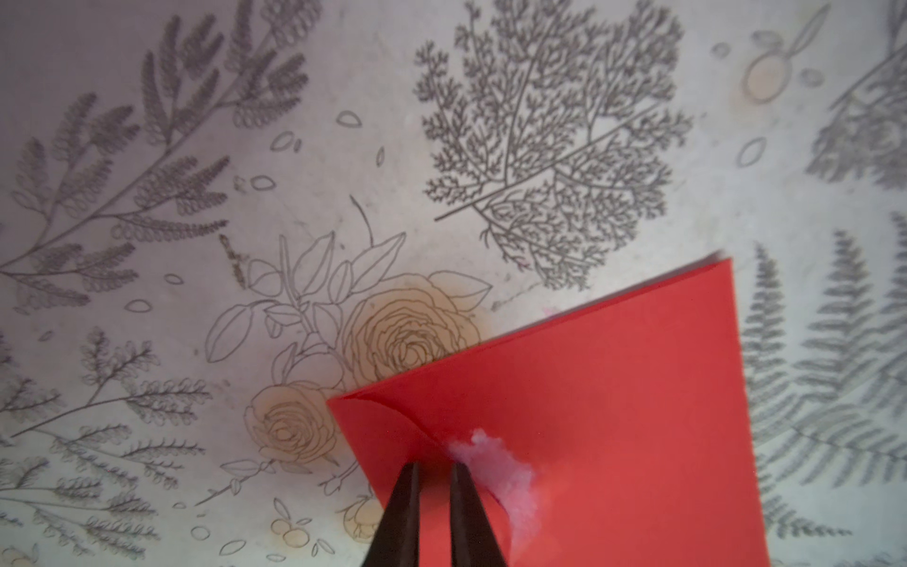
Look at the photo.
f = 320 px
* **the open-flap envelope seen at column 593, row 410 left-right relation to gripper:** right
